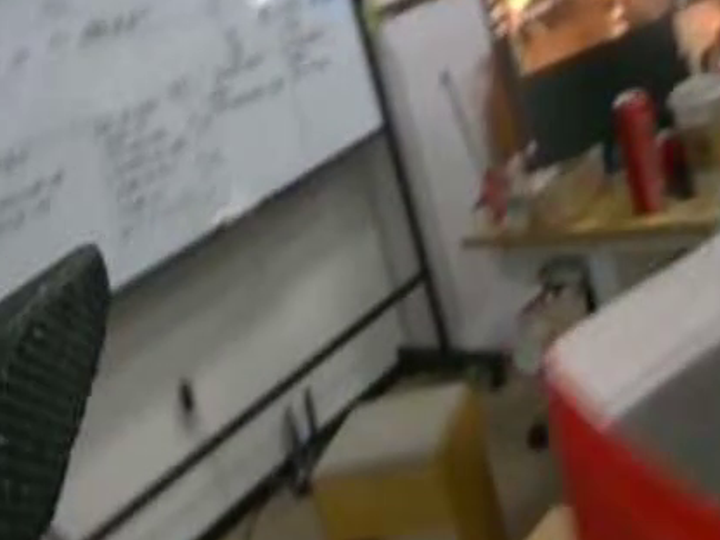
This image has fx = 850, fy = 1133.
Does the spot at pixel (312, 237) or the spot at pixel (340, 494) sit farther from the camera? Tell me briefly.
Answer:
Looks like the spot at pixel (312, 237).
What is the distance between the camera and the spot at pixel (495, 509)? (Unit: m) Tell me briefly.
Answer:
2.05 meters.
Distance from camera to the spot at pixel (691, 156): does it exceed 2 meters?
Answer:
no
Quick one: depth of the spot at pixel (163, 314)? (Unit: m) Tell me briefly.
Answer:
Somewhere near 2.76 meters.
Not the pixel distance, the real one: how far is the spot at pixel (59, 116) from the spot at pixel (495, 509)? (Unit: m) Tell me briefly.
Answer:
They're about 1.40 meters apart.
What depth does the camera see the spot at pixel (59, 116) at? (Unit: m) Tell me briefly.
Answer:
Roughly 2.32 meters from the viewpoint.
